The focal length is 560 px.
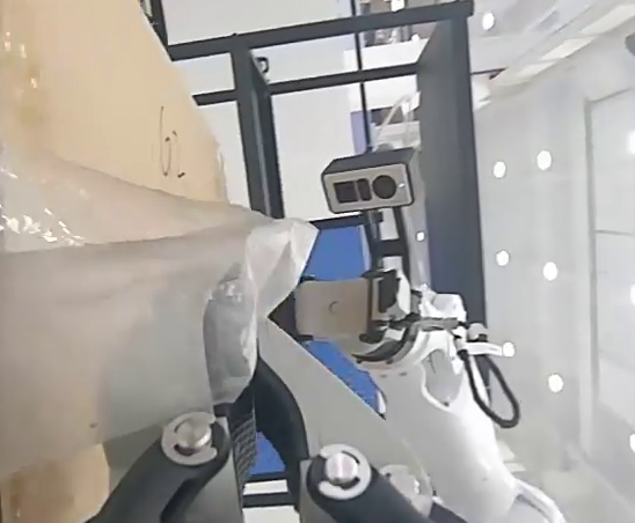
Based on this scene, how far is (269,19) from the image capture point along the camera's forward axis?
2.992 meters

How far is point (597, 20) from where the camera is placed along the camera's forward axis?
4732 mm

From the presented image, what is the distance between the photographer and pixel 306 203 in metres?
3.097

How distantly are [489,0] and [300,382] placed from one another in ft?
18.977

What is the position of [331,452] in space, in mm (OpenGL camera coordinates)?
(2, -31, -89)

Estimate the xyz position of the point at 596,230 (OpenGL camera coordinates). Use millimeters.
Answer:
(2577, 279, -5294)

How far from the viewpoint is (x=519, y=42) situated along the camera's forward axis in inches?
203.89

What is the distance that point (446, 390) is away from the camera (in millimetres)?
491

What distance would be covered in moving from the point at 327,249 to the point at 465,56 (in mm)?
2228

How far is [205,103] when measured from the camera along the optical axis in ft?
4.031

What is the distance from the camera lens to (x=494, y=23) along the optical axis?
5.249 metres

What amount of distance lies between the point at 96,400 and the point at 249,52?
872mm

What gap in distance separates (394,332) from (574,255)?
5702mm

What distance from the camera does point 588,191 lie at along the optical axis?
5392mm

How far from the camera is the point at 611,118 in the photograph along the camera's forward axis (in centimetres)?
522.1

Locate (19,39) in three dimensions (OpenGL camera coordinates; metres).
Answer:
(-0.062, 0.046, -0.115)

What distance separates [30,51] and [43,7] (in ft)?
0.053
